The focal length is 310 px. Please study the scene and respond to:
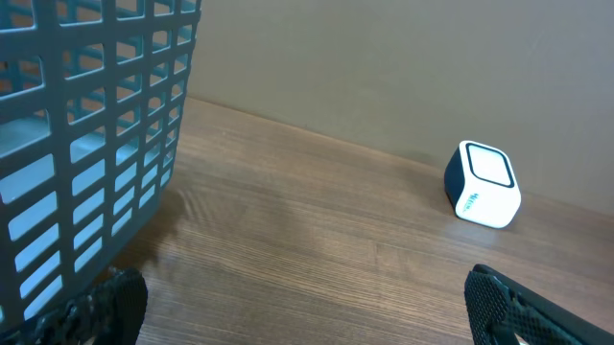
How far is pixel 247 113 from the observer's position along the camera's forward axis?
2.029ft

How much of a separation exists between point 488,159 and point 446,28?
0.741ft

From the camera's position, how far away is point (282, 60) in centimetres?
56.7

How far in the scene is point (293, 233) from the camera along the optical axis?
362 millimetres

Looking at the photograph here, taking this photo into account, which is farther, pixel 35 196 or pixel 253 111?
pixel 253 111

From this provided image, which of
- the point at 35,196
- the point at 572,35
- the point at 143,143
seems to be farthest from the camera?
the point at 572,35

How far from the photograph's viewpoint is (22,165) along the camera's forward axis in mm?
127

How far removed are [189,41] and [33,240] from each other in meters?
0.180

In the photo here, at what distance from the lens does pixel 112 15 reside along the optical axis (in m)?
0.154

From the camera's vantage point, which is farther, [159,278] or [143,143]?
[159,278]

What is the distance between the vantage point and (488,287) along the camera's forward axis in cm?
8.3

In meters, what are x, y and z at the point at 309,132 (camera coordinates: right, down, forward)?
(0.001, -0.080, 0.614)

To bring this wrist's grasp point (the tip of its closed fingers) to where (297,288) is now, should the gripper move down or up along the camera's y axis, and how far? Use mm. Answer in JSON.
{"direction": "down", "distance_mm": 77}

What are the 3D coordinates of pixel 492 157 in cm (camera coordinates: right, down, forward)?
(30.1, -2.6, 50.7)

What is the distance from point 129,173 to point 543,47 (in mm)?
621

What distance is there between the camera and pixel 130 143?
9.18 inches

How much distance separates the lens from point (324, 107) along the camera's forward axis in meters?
0.601

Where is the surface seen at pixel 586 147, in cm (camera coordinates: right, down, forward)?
(51.8, -4.9, 57.4)

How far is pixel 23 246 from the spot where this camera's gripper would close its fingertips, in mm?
142

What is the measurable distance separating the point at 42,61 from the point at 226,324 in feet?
0.705

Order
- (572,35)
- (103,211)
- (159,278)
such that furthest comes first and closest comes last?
(572,35) > (159,278) > (103,211)

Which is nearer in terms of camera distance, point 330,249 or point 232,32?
point 330,249

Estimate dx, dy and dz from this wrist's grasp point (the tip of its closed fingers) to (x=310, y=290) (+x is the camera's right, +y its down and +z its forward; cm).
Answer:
(0.2, 8.0, 20.5)

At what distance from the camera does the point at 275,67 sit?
57.4 centimetres

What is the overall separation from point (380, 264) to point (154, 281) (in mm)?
231

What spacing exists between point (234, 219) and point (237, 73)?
34.0cm

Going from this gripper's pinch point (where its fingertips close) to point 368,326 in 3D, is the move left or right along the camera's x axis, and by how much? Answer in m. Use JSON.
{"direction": "right", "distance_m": 0.056}
